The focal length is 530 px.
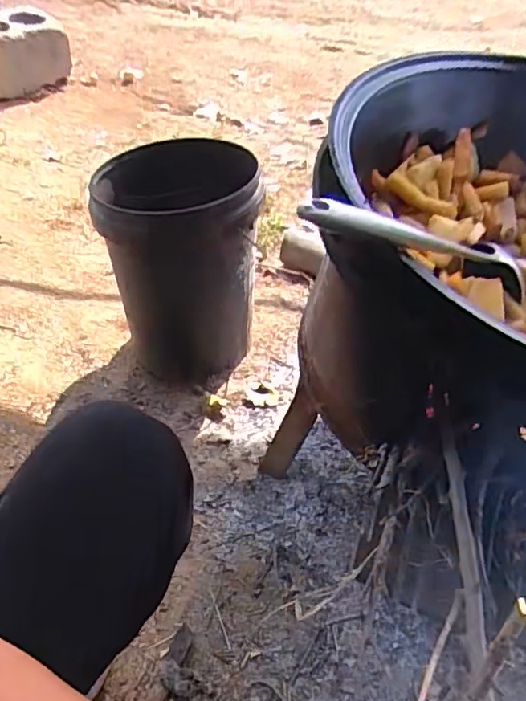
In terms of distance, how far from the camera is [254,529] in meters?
0.858

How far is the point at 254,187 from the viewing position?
3.123 feet

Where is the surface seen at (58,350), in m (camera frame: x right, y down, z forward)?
(-0.472, 0.008, 1.188)

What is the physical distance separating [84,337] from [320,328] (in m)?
0.704

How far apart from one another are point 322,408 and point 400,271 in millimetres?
270

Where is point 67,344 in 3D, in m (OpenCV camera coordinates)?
(-0.457, -0.006, 1.206)

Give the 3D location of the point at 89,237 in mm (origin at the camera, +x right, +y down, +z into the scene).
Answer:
(-497, -298, 1537)

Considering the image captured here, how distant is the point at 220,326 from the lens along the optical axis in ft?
3.499

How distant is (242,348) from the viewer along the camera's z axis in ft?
3.655

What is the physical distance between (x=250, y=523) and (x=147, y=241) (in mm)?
500

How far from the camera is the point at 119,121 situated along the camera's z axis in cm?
226.8

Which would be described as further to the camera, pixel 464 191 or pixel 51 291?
pixel 51 291

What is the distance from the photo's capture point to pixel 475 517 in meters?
0.587

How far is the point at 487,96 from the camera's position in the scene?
2.776 ft

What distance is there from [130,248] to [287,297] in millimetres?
520

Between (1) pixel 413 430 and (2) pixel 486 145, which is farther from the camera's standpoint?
(2) pixel 486 145

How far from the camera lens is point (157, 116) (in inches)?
92.08

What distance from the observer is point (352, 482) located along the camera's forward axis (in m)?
0.902

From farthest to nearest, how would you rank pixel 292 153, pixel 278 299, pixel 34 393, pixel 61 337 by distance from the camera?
pixel 292 153 → pixel 278 299 → pixel 61 337 → pixel 34 393

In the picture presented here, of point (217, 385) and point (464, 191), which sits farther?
point (217, 385)

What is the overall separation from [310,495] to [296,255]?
754 mm

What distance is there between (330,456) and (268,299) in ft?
1.712

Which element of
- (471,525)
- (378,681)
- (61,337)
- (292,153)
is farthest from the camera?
(292,153)
